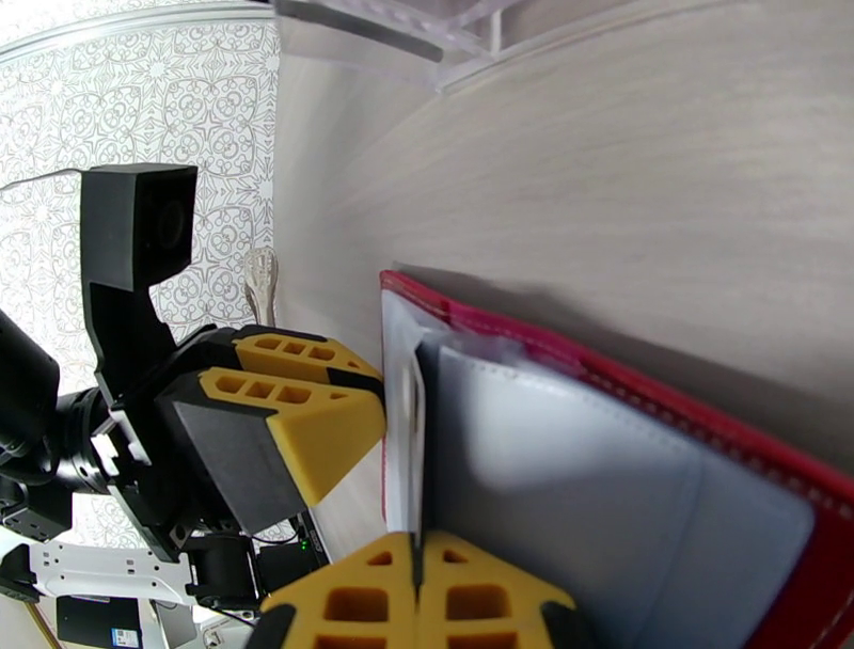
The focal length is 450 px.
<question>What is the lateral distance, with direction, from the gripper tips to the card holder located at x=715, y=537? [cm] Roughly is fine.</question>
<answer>4 centimeters to the right.</answer>
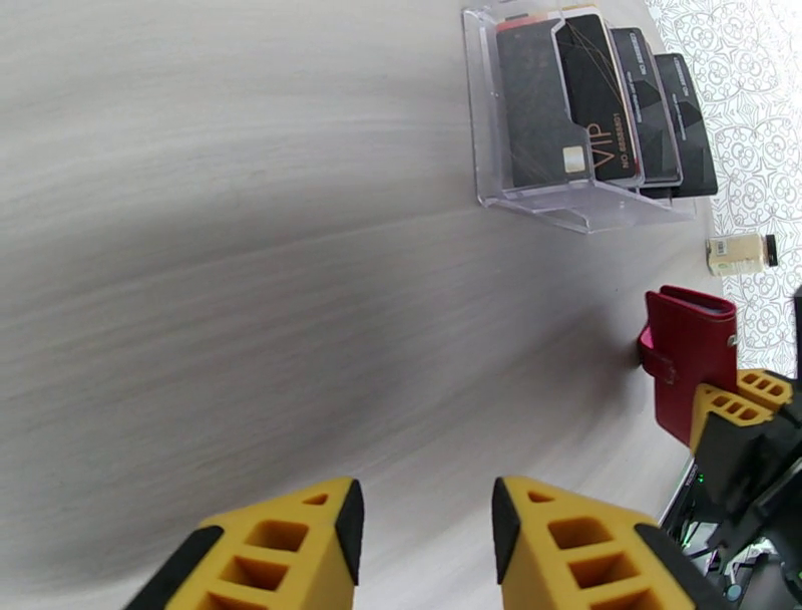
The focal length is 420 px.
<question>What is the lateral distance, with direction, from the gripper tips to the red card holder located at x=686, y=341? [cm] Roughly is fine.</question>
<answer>16 centimeters to the right.</answer>
